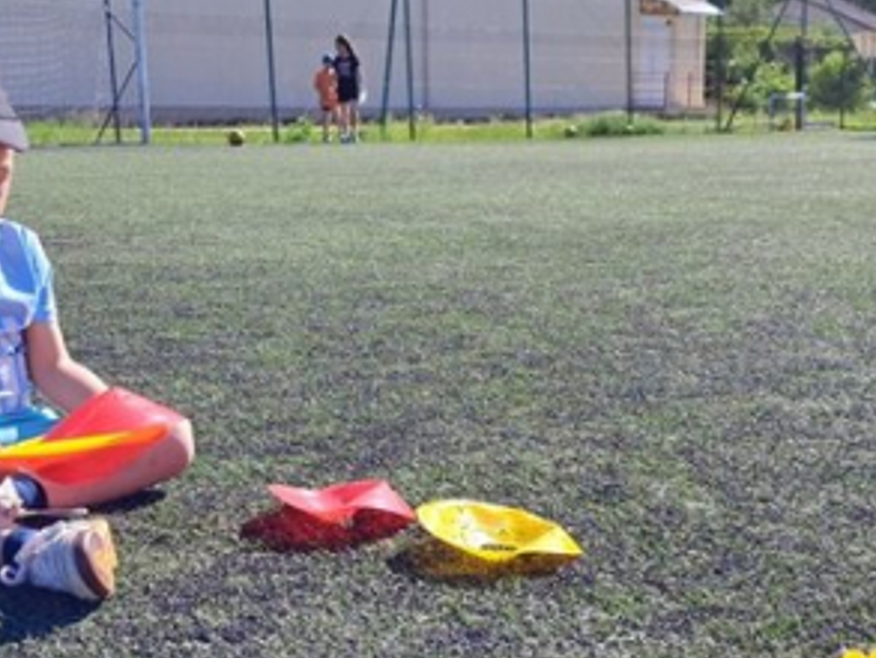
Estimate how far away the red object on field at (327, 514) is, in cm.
297.7
